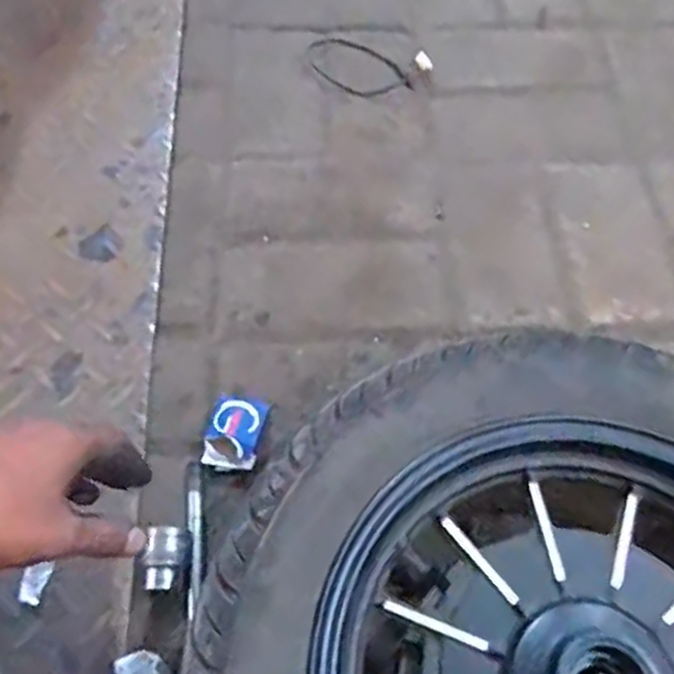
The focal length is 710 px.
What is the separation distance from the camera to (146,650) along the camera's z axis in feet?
1.579

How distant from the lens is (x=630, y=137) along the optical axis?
0.749 metres

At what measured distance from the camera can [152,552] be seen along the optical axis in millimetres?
488

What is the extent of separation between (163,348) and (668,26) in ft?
2.218

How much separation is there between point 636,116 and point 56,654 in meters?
0.738

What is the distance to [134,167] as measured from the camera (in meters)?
0.699

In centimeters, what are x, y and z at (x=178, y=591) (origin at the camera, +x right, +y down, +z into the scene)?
(-11.1, 18.0, 50.0)

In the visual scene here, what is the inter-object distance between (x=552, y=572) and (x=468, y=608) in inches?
2.27

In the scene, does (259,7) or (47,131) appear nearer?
(47,131)

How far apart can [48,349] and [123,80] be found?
1.106 feet

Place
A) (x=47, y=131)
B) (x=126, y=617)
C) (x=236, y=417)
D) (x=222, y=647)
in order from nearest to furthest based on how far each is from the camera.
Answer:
(x=222, y=647) → (x=126, y=617) → (x=236, y=417) → (x=47, y=131)

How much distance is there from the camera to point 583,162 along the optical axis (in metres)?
0.734

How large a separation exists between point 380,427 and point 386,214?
0.984ft

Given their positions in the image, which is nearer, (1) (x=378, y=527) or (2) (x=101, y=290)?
(1) (x=378, y=527)

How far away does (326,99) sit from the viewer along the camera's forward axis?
78.6 cm

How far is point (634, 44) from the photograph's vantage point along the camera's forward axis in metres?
0.802

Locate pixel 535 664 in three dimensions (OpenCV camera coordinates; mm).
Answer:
(116, 191, 412)

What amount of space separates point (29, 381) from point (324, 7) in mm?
573

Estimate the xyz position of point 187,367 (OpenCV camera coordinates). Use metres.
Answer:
(-0.126, 0.026, 0.596)

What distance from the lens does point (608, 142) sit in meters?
0.747

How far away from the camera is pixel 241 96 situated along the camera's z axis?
77.7 centimetres

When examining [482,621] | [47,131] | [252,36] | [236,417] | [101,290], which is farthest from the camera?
[252,36]

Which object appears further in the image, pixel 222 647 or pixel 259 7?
pixel 259 7
